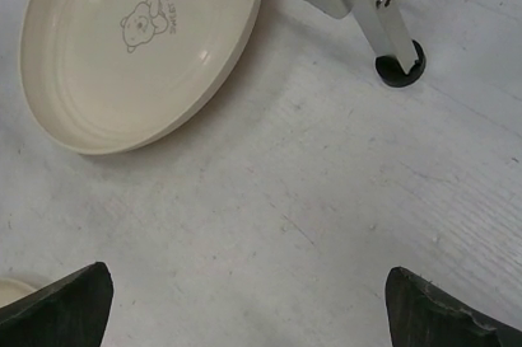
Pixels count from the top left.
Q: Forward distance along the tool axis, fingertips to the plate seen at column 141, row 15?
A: About 0.238 m
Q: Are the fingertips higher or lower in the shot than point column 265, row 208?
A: Lower
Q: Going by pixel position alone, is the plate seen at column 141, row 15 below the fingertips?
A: No
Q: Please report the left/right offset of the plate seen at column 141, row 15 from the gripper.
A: 0.080 m to the left
